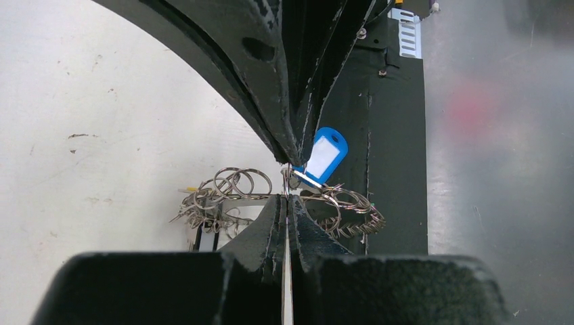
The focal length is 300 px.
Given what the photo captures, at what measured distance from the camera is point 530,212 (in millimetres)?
323

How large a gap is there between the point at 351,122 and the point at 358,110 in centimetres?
1.7

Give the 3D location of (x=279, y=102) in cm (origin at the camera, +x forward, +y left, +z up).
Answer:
(9.1, 0.3, 1.9)

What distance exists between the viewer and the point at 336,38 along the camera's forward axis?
10.9cm

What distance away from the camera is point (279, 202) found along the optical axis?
13.1cm

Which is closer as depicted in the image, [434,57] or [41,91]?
[41,91]

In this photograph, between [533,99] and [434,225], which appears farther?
[533,99]

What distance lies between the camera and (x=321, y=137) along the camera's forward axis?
0.167 meters

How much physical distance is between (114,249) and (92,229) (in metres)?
0.027

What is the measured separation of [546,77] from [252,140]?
0.388m

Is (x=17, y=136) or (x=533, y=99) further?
(x=533, y=99)

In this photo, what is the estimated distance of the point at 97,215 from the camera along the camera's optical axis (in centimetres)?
26.6

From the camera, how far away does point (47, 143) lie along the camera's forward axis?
0.907 ft

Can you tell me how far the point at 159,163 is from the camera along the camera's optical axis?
0.285 metres

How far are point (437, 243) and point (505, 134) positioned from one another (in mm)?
163

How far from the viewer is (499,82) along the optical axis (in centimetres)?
36.4

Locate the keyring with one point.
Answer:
[227,193]

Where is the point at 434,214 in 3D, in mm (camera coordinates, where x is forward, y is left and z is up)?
(308, -150, -52)
